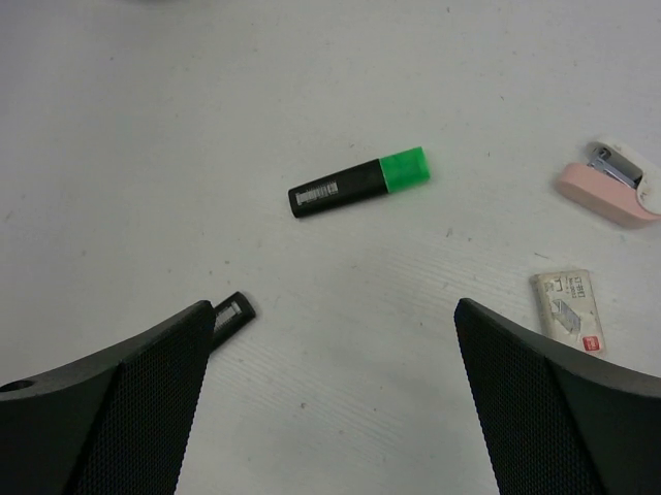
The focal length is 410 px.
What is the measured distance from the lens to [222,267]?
319 millimetres

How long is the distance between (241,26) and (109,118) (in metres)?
0.147

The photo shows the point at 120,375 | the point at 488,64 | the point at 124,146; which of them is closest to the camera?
the point at 120,375

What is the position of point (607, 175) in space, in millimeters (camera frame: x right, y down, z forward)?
(173, -50, 258)

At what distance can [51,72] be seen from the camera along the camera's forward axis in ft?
1.300

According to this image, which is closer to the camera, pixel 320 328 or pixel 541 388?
pixel 541 388

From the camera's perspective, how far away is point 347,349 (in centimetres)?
28.8

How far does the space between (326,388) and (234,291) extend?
0.101 m

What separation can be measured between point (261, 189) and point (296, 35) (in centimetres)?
14.1

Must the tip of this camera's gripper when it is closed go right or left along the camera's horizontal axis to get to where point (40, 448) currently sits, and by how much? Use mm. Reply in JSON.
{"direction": "left", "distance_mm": 46}

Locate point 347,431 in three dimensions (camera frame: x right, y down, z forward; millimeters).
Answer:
(6, 122, 277)

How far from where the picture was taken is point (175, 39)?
37.4cm

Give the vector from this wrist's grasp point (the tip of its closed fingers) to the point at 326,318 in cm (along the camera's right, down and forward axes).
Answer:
(-0.7, 2.9, 14.6)

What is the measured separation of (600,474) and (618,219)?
0.803 ft

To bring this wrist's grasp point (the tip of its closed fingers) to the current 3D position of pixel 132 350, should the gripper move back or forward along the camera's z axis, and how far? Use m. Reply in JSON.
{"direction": "back", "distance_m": 0.051}

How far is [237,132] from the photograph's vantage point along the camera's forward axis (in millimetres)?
341

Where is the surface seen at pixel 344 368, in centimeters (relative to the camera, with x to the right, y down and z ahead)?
(0.4, 8.1, 28.6)

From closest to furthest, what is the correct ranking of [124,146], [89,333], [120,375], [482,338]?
[120,375]
[482,338]
[89,333]
[124,146]

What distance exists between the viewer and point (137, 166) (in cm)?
35.4

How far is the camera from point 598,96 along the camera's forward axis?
288mm

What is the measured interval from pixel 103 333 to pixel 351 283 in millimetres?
208

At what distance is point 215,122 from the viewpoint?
1.139 feet

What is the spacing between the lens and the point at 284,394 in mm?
290

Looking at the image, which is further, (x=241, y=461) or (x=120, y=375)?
(x=241, y=461)

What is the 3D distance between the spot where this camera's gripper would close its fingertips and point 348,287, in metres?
0.147

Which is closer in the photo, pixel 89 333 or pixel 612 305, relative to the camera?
pixel 612 305

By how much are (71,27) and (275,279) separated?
1.129ft
